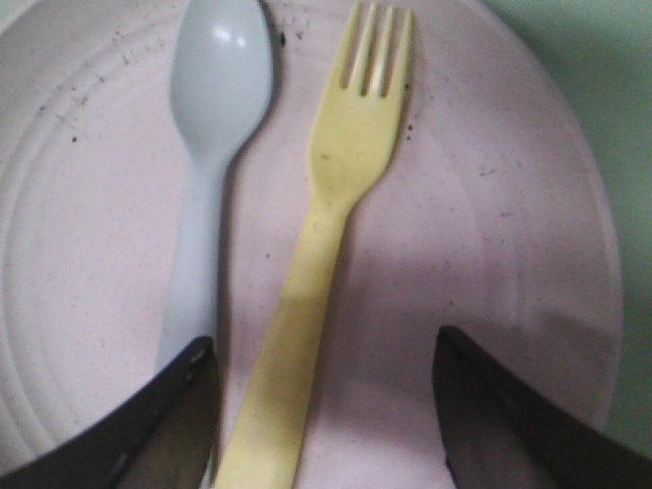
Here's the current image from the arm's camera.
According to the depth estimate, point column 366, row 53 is 0.143 m from the camera.
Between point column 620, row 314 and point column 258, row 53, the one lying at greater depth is point column 258, row 53.
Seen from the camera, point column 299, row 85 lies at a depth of 0.150 m.
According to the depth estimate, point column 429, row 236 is 0.147 m from the camera.
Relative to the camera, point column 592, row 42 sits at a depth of 0.147 m.
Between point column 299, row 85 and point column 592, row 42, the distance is 0.086 m.
